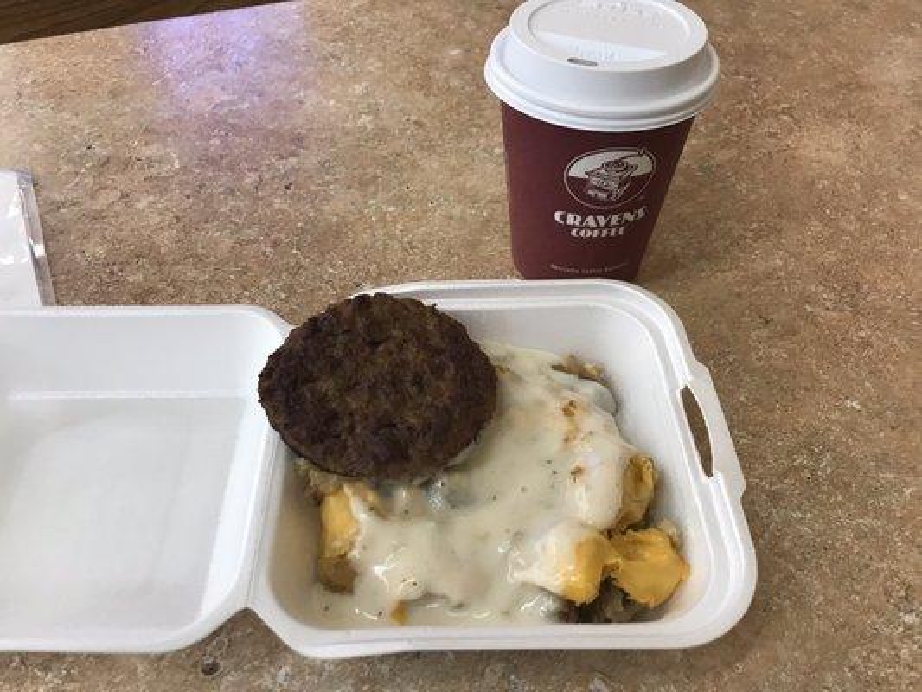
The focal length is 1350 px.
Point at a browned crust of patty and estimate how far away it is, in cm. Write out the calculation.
Pixel: (379, 390)
Edge pixels: (260, 388), (495, 390)
Apparent size = sqrt((495 - 260)**2 + (390 - 388)**2) = 235 px
Real size ~ 9.1 cm
Distance = focal length * real size / apparent size = 1350 * 9.1 / 235 = 52.3 cm
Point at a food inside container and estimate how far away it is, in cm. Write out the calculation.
Pixel: (478, 499)
Edge pixels: (267, 367), (672, 592)
Apparent size = sqrt((672 - 267)**2 + (592 - 367)**2) = 463 px
Real size ~ 17.7 cm
Distance = focal length * real size / apparent size = 1350 * 17.7 / 463 = 51.6 cm
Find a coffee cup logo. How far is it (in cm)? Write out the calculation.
Pixel: (609, 175)
Edge pixels: (566, 185), (654, 165)
Apparent size = sqrt((654 - 566)**2 + (185 - 165)**2) = 90 px
Real size ~ 3.8 cm
Distance = focal length * real size / apparent size = 1350 * 3.8 / 90 = 57.0 cm
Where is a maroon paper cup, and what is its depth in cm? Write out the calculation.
Pixel: (585, 194)
Edge pixels: (511, 224), (680, 154)
Apparent size = sqrt((680 - 511)**2 + (224 - 154)**2) = 183 px
Real size ~ 7.9 cm
Distance = focal length * real size / apparent size = 1350 * 7.9 / 183 = 58.3 cm
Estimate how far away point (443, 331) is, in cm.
54.3
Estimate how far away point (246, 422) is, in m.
0.593
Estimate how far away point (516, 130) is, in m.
0.573
